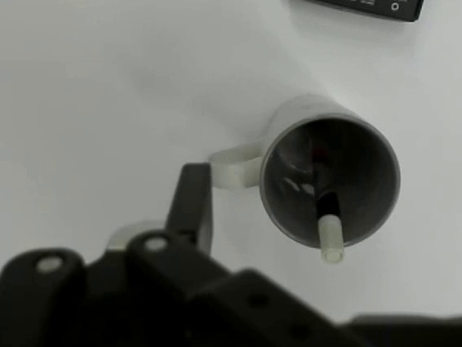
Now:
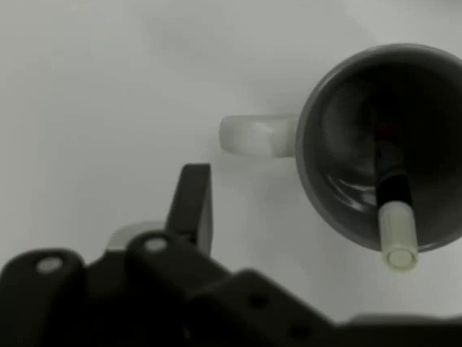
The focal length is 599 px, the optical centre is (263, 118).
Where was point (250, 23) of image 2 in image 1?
[212, 67]
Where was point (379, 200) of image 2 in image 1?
[318, 212]
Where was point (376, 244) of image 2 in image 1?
[315, 244]
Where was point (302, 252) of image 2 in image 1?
[267, 234]
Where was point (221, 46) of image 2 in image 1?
[191, 86]
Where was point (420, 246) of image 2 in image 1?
[344, 245]
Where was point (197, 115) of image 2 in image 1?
[178, 140]
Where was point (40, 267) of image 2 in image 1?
on the gripper
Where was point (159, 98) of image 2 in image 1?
[146, 129]
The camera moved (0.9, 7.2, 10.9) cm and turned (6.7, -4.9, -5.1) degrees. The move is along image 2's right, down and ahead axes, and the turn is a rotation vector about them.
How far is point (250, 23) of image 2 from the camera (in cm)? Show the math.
Match in image 1: (212, 67)
Lens distortion: small
With the camera's turn undone = (212, 67) rotated by (-6.7, 4.9, 5.1) degrees = (265, 135)
Disparity in y = 135 − 23 = 112 px
Pixels from centre = 135 − 118 = 17 px
Depth = (focal length × move down − pixels from centre × move ahead) / disparity = (599 × 7.2 − 17 × 10.9) / 112 = (4312.8 − 185.3) / 112 = 4127.5 / 112 = 36.9 cm
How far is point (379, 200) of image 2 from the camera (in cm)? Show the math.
Match in image 1: (318, 212)
Lens distortion: small
With the camera's turn undone = (318, 212) rotated by (-6.7, 4.9, 5.1) degrees = (360, 294)
Disparity in y = 294 − 200 = 94 px
Pixels from centre = 294 − 118 = 176 px
Depth = (focal length × move down − pixels from centre × move ahead) / disparity = (599 × 7.2 − 176 × 10.9) / 94 = (4312.8 − 1918.4) / 94 = 2394.4 / 94 = 25.5 cm
